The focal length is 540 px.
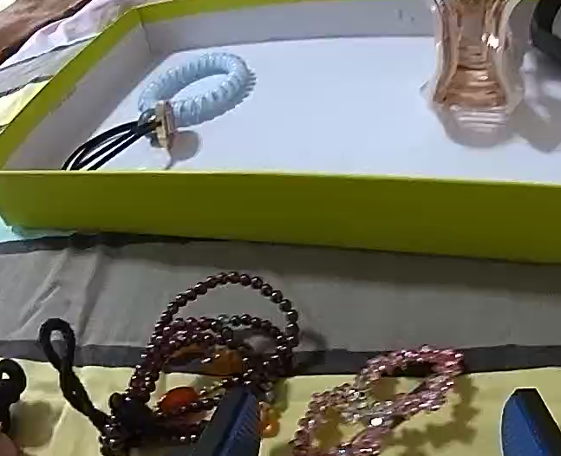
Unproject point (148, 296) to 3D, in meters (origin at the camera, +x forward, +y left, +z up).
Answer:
(0.173, 0.044, -0.022)

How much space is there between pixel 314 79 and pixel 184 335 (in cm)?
14.6

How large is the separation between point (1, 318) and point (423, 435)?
15.9 cm

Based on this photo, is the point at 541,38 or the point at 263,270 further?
the point at 541,38

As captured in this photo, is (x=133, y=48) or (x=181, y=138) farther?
(x=133, y=48)

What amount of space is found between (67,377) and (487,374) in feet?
0.363

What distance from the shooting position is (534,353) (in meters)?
0.125

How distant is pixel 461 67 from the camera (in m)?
0.174

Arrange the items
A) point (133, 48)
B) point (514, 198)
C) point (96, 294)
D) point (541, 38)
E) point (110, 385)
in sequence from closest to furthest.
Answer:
point (514, 198)
point (110, 385)
point (96, 294)
point (541, 38)
point (133, 48)

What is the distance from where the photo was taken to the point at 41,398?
155 millimetres

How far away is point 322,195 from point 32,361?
0.372 ft

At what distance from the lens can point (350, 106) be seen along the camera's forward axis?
0.218 meters

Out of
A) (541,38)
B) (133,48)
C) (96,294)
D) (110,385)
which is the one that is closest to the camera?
(110,385)

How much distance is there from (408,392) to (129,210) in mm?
111

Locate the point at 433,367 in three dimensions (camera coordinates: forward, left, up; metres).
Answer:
(0.130, -0.039, -0.036)

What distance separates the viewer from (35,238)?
8.40 inches

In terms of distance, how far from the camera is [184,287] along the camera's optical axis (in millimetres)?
173

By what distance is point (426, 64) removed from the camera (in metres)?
0.231

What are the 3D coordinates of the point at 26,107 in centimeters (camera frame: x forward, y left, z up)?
(23.1, 12.3, 5.8)

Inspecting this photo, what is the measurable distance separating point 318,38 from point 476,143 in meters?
0.122

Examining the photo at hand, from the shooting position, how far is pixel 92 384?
15.4 cm

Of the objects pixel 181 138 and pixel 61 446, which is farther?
pixel 181 138

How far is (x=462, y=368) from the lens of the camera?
0.419 feet
